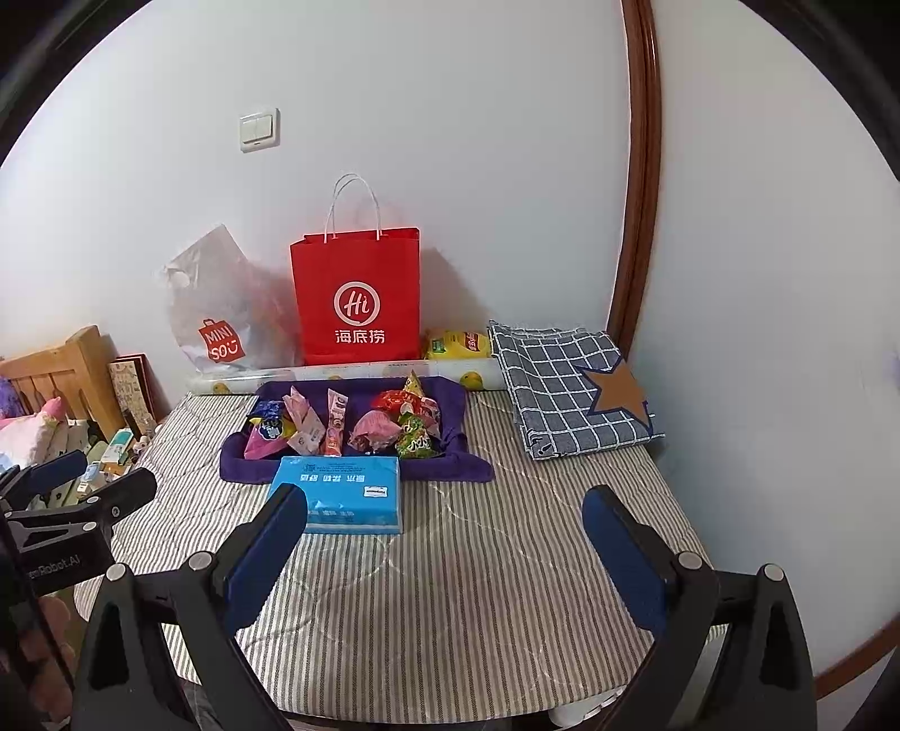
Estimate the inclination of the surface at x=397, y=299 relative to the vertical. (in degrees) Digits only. 2
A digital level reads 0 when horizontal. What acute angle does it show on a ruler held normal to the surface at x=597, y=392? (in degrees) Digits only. 79
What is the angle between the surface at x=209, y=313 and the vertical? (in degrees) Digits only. 17
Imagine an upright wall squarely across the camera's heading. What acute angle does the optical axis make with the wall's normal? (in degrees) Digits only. 30
